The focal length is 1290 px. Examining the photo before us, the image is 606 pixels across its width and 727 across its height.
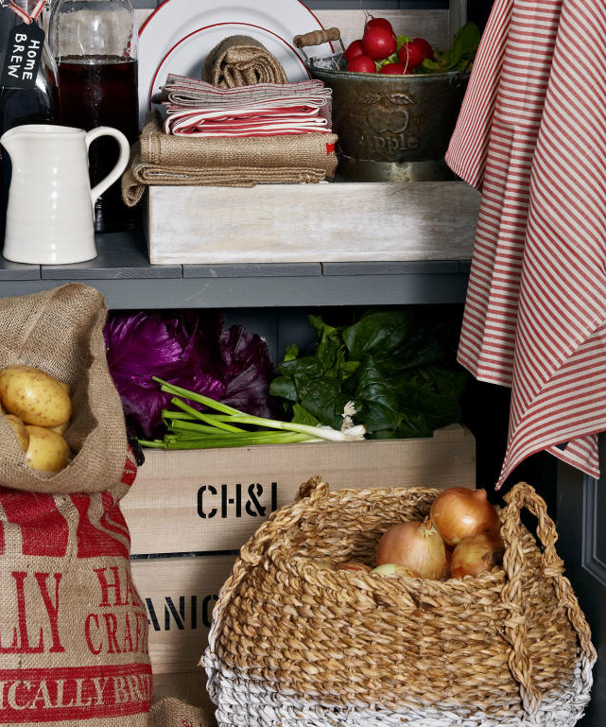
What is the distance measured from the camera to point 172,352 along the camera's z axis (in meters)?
1.94

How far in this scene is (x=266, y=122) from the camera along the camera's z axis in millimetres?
1706

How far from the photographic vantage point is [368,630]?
1.46 meters

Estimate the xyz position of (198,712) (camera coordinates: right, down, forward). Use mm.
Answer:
(-136, 452, 1701)

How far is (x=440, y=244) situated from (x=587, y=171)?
375 mm

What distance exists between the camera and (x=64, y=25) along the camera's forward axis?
1.80 m

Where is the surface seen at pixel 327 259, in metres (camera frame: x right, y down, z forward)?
(0.03, -0.14, 1.71)

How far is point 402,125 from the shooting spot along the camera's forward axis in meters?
1.74

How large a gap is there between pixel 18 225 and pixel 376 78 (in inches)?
20.3

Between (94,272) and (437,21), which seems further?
(437,21)

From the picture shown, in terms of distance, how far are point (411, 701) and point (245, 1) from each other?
1139mm

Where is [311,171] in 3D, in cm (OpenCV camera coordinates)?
(1, -26, 170)

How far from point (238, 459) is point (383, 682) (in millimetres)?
452

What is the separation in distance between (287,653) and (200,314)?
29.4 inches

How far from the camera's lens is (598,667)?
1626 millimetres

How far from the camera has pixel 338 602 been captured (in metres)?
1.46

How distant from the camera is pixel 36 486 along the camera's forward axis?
1484 millimetres

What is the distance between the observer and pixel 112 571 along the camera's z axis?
156 cm

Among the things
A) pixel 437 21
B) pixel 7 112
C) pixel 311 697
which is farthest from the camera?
pixel 437 21

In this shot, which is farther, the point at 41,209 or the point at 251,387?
the point at 251,387

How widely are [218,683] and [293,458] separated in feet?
1.19

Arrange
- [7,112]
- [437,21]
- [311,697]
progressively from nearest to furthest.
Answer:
[311,697] → [7,112] → [437,21]

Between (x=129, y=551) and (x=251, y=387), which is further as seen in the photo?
(x=251, y=387)
